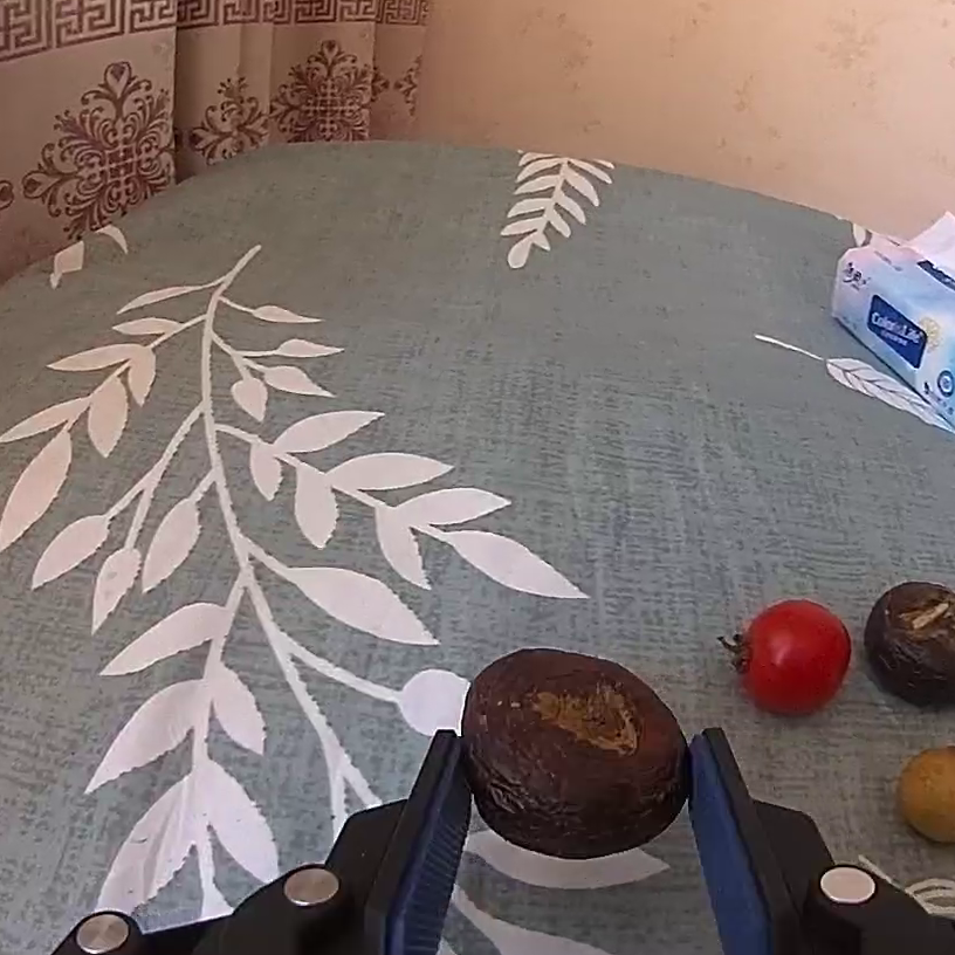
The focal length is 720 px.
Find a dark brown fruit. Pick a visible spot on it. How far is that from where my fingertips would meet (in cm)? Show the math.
Where the fingertips would meet: at (577, 754), depth ≈ 13.1 cm
Dark brown fruit: at (574, 751), depth ≈ 11.2 cm
Forward = object depth - fingertip depth = 11.2 - 13.1 = -1.9 cm
Right of the fingertips ≈ 0.0 cm
Down from the fingertips ≈ -0.5 cm
Straight-line distance = √(forward² + right² + down²) = √((-1.9)² + 0.0² + (-0.5)²) = 2.0 cm
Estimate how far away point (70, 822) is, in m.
0.120
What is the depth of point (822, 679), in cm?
16.9
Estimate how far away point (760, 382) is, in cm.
29.7
